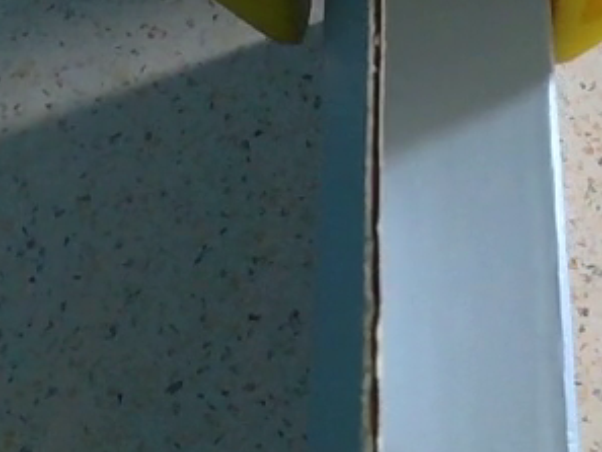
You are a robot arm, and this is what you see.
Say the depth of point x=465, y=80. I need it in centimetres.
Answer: Depth: 9.2 cm.
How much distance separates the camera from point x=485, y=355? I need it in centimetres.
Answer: About 8.0 cm from the camera.
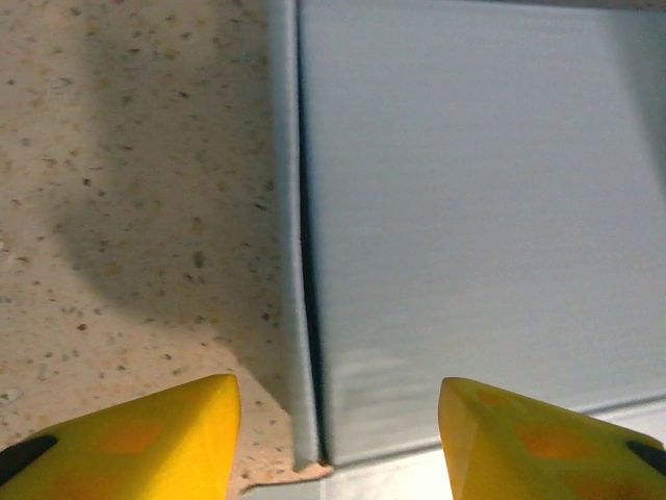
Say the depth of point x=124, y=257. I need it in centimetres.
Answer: Depth: 12.9 cm.
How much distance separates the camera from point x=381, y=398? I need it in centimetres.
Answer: About 11.1 cm from the camera.
